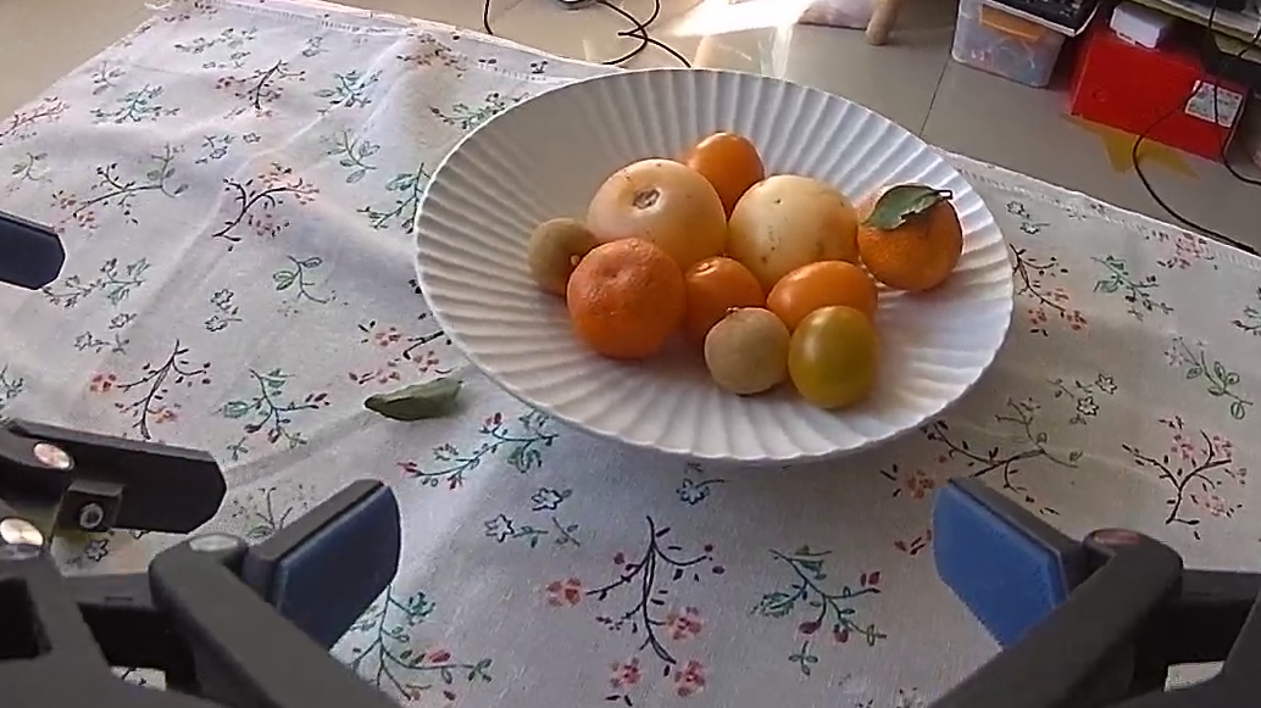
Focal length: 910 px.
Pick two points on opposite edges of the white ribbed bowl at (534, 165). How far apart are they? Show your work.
Actual span: about 20.5 cm
Edge pixels: (416, 255), (1011, 277)
Span in the image = sqrt((1011 - 416)^2 + (277 - 255)^2) = 595 px
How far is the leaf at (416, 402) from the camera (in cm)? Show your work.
Actual span: about 3.0 cm
Edge pixels: (378, 413), (459, 392)
Span in the image = sqrt((459 - 378)^2 + (413 - 392)^2) = 84 px
Distance = focal length * actual span / span in the image = 910 * 3.0 / 84 = 32.5 cm
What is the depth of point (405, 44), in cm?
46.8
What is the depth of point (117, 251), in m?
0.35
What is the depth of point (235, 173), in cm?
38.6
